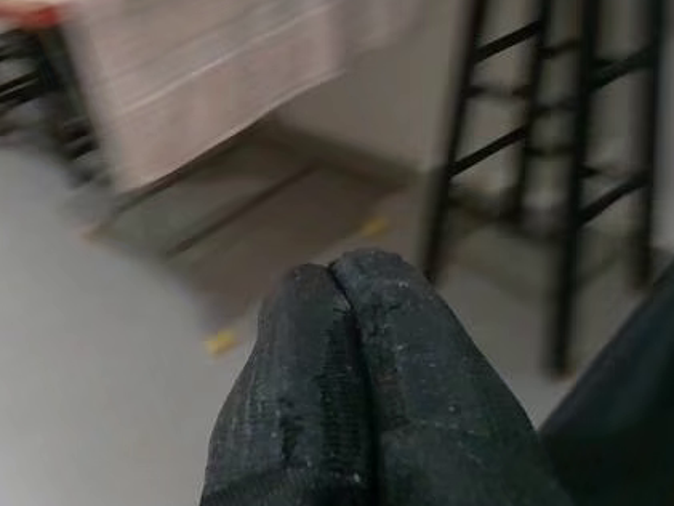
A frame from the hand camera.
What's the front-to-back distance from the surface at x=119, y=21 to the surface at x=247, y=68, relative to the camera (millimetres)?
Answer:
147
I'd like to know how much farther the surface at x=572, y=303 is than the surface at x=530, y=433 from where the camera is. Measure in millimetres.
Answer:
917
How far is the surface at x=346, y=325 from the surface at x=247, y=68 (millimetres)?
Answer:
737
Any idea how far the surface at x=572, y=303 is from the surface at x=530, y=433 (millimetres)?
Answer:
975
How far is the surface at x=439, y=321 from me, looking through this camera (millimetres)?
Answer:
75
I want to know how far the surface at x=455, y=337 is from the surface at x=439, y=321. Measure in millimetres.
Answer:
3
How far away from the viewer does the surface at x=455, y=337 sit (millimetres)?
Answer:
73
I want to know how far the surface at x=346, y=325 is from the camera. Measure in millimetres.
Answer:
76
